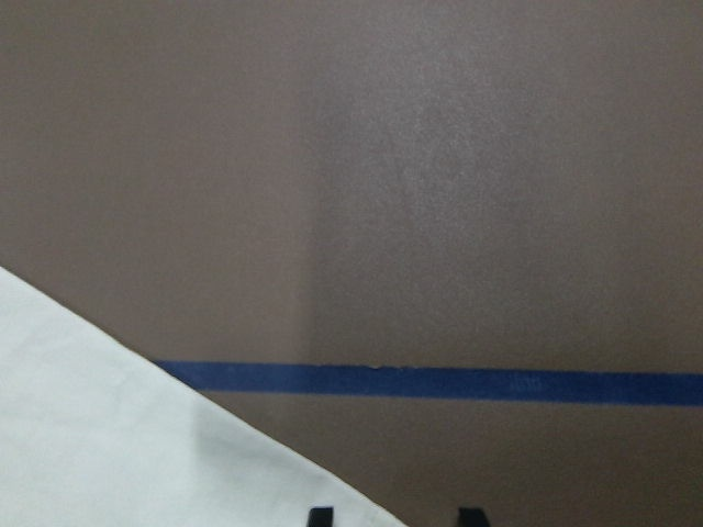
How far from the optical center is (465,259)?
179 mm

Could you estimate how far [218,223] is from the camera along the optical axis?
0.637 feet

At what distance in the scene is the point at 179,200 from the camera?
0.652ft

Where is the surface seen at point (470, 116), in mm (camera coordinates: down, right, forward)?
(-55, 44, 192)

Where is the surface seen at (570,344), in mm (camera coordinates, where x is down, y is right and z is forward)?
(27, 72, 167)

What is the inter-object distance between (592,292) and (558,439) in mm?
49

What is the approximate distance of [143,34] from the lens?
8.74 inches

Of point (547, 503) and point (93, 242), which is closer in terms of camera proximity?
point (547, 503)

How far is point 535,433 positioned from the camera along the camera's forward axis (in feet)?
0.531

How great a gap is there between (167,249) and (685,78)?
0.665ft

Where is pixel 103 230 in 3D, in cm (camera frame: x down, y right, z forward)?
(-1.3, -9.8, 20.0)

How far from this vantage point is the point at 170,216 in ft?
0.648

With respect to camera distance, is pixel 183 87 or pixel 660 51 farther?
pixel 183 87

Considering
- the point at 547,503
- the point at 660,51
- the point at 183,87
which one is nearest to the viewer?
the point at 547,503

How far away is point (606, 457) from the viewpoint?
15.7 cm

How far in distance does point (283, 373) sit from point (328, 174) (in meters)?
0.076

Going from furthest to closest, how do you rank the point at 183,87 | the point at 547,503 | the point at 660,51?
1. the point at 183,87
2. the point at 660,51
3. the point at 547,503

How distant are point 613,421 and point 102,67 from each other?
241 mm

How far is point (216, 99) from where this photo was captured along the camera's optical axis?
0.208 m

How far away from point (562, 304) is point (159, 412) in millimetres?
144

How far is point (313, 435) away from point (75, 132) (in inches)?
6.26

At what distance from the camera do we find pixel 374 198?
0.189 m
